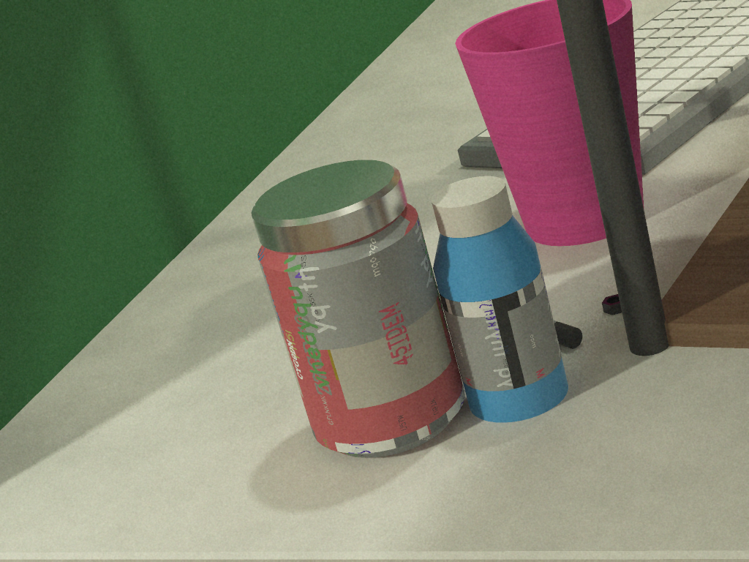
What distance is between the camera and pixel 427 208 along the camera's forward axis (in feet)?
2.73

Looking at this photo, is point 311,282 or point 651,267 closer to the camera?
point 311,282

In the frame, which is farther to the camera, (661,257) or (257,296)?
(257,296)

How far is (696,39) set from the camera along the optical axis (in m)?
0.94

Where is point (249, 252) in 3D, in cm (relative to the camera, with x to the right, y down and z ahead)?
(-7.3, -1.6, 84.1)

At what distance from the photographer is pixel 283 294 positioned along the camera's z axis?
0.56 metres

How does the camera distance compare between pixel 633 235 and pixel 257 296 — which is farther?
pixel 257 296

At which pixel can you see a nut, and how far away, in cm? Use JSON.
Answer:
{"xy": [611, 305], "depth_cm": 64.9}

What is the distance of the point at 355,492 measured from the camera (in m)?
0.57

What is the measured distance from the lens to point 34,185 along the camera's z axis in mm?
747

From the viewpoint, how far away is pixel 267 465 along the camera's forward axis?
60.8cm

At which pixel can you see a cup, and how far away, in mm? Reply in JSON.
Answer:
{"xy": [546, 115], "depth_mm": 695}

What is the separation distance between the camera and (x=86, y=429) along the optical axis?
68.4cm

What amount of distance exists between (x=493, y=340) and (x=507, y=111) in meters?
0.17

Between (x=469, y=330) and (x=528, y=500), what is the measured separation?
7.7 cm

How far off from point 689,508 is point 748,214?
0.22m

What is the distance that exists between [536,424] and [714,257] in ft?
0.43

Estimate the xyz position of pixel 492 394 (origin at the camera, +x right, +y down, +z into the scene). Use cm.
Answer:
(4.8, 4.6, 58.5)

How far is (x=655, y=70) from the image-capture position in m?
0.90
